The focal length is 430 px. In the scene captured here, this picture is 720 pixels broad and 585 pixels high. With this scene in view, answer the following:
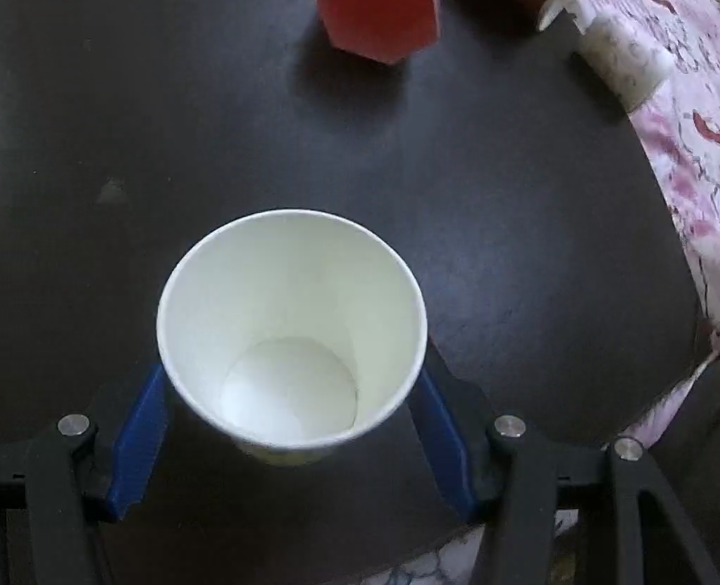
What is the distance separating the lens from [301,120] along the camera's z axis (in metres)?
0.208

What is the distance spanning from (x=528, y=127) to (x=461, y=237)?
0.101m

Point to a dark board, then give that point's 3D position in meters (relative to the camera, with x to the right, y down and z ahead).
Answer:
(147, 116), at (-0.104, -0.086, 0.183)

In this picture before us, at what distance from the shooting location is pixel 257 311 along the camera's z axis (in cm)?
12.1

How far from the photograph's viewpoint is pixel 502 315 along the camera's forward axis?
0.735ft

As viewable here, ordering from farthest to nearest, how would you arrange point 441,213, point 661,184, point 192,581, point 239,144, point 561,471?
point 661,184, point 441,213, point 239,144, point 192,581, point 561,471

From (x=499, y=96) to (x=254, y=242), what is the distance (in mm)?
213

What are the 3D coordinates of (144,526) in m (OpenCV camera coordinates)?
(-0.086, 0.105, 0.151)

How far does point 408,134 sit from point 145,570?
0.835 feet

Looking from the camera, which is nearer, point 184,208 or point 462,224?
point 184,208

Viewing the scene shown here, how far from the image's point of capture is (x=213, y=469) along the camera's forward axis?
0.167 metres

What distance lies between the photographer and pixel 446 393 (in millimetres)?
93

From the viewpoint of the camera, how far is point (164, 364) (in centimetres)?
9.0

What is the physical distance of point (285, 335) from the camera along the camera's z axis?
0.411 feet

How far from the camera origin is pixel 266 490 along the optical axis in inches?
6.79

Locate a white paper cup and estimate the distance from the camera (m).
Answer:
(292, 335), 0.126 m

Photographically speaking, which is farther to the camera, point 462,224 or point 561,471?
point 462,224

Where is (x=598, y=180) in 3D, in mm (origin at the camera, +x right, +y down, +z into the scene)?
(172, -71, 267)

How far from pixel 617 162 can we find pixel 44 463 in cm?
35.7
